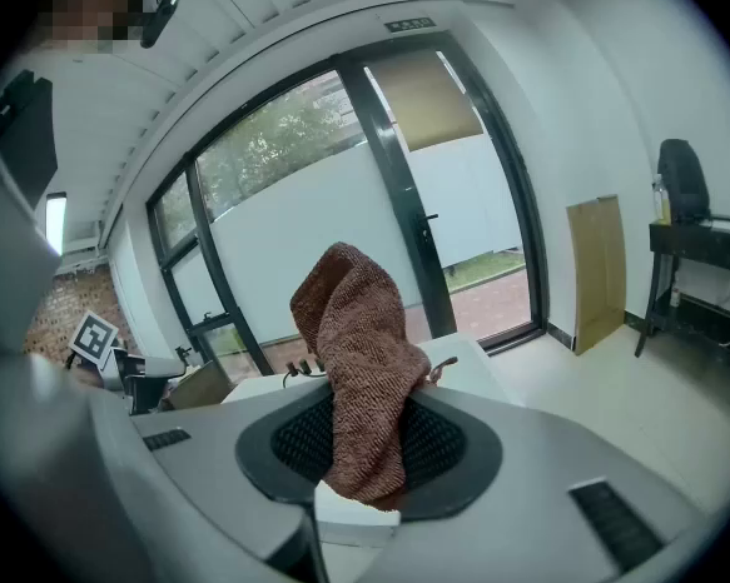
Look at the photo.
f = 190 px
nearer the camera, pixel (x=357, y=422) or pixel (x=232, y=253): pixel (x=357, y=422)
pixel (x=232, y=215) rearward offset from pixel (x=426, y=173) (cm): 27.5
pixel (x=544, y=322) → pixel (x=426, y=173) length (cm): 148.1
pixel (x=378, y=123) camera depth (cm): 99.9
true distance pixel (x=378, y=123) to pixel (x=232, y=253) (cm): 153.1
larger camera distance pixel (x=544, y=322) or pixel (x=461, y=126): pixel (x=544, y=322)
